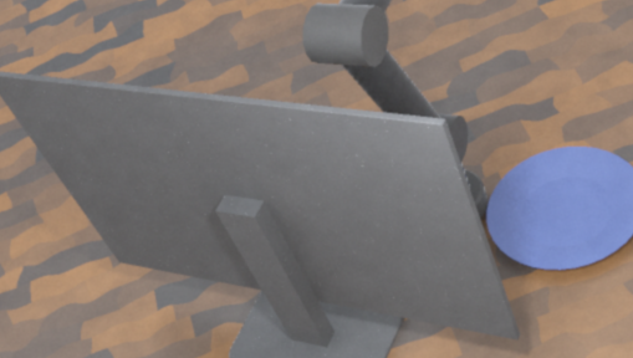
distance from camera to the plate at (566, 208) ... 1.6 m.
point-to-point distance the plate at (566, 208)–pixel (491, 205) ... 0.1 m.
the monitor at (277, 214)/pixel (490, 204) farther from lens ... Pixel (490, 204).
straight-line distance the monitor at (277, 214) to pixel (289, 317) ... 0.2 m.
